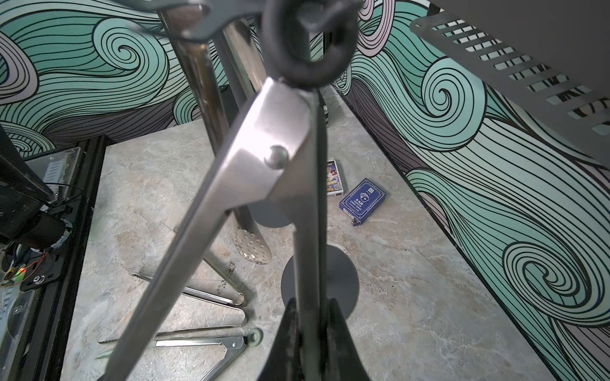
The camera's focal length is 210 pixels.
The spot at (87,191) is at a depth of 54.1 centimeters.
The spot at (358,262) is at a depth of 42.2 centimeters.
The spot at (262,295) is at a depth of 39.5 centimeters.
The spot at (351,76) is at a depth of 64.2 centimeters.
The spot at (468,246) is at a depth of 41.3 centimeters.
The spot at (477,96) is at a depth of 33.0 centimeters.
